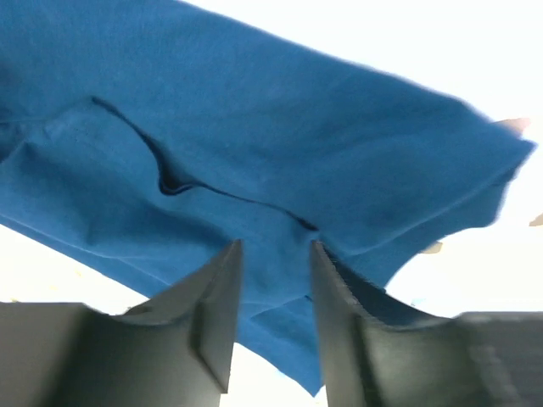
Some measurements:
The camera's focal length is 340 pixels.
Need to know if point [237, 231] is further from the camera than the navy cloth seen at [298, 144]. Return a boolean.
True
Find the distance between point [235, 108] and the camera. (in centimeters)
15.0 centimeters.
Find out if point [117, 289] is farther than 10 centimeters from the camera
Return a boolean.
True
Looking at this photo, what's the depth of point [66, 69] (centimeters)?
15.6 centimeters.
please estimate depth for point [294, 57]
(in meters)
0.135 meters.
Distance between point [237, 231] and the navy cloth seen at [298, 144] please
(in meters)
0.058 meters.
